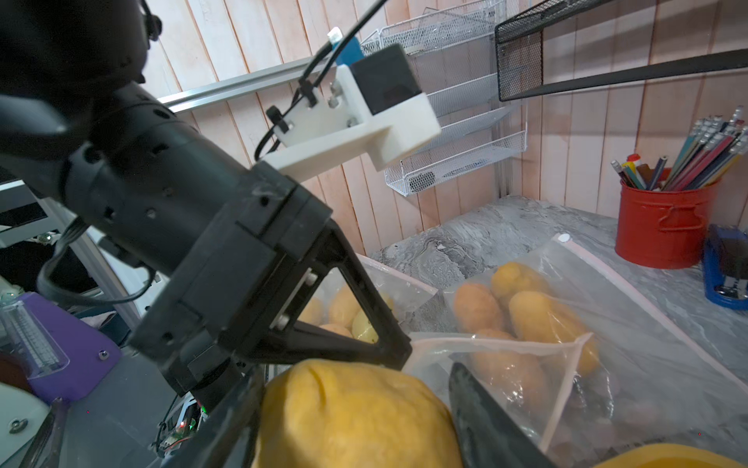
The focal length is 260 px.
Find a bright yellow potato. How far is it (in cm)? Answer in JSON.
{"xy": [346, 415], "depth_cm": 7.5}
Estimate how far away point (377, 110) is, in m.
0.122
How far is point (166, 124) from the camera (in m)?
0.102
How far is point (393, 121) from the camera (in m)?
0.122
